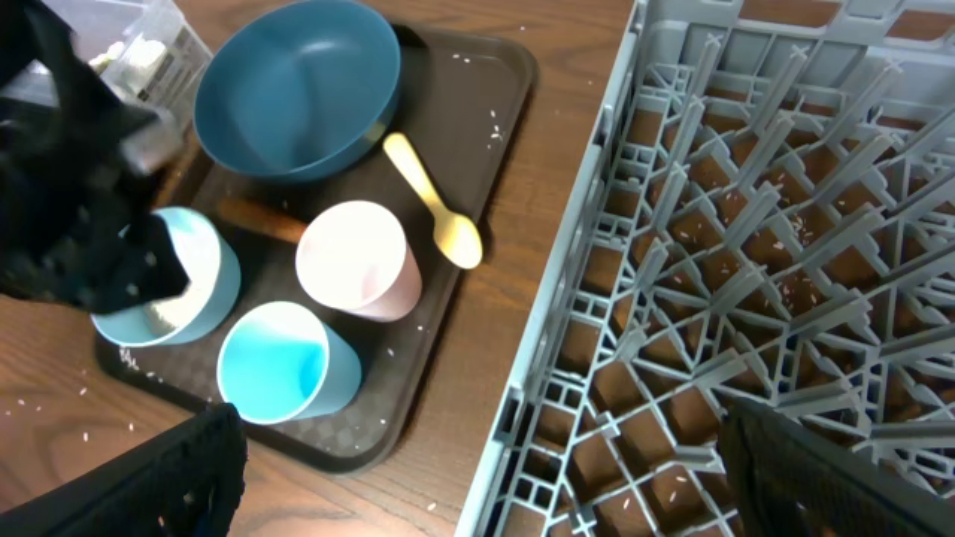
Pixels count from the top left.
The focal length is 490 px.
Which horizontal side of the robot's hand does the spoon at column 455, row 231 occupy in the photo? left
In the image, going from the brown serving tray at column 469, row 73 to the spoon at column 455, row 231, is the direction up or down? down
